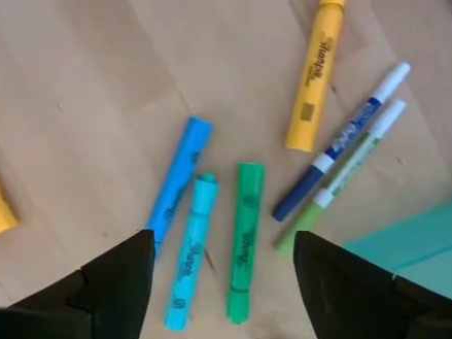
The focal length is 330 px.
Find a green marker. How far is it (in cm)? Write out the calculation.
Pixel: (246, 244)
Edge pixels: (237, 322), (252, 162)
Size in the image = sqrt((252 - 237)^2 + (322 - 162)^2) = 161 px
True size: about 11.9 cm
Depth = focal length * true size / size in the image = 330 * 11.9 / 161 = 24.4 cm
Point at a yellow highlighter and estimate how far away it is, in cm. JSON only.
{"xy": [314, 75], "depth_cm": 21.9}
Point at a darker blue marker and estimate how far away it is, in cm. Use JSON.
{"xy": [176, 185], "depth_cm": 23.5}
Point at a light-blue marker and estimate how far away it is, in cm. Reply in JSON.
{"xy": [192, 252], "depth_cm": 24.1}
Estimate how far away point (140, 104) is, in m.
0.24
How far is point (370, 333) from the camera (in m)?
0.07
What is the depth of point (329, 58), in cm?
21.7
